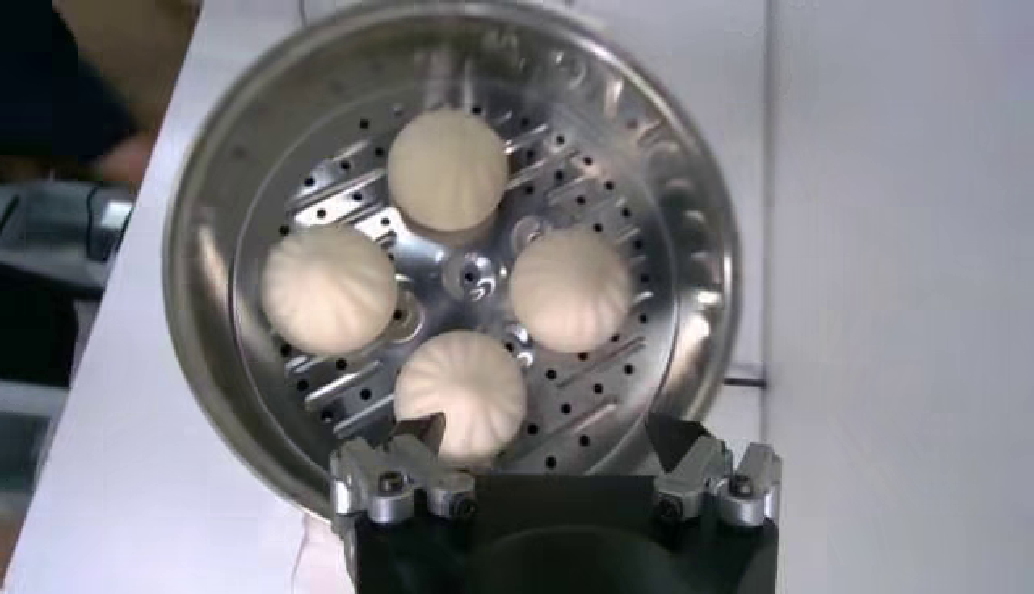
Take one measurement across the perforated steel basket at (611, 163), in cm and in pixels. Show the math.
Real size ≈ 29.3 cm
Edge pixels: (165, 284), (729, 204)
Size in pixels = √((729 − 165)² + (284 − 204)²) = 570 px
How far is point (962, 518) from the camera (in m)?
0.30
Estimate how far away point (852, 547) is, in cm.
37.3
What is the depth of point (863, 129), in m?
0.46
